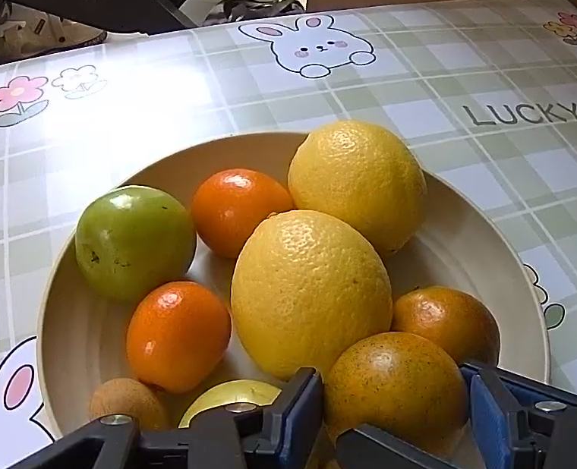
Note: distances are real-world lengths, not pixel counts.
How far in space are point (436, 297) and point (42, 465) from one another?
13.8cm

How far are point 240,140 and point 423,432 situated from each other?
0.525 feet

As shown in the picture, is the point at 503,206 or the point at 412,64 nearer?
the point at 503,206

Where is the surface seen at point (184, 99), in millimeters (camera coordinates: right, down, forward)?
(-60, -75, 312)

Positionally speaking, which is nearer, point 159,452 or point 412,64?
point 159,452

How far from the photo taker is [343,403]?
13.8 centimetres

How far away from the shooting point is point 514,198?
0.912 ft

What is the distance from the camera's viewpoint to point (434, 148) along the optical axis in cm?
29.8

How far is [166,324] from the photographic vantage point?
183mm

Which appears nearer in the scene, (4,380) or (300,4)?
(4,380)

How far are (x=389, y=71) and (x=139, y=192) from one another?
201mm

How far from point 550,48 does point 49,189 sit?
360 mm

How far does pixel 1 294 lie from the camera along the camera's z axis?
22.2 cm

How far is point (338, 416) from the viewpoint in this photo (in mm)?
138

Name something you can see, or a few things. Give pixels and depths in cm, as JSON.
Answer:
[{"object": "speckled orange citrus fruit", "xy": [394, 392], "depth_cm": 13.2}, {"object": "round beige plate", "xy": [480, 267], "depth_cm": 22.9}]

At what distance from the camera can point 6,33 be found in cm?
107.3

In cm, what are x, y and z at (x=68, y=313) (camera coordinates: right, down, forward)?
(-8.2, 2.8, 19.9)

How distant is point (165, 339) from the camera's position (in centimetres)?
18.1
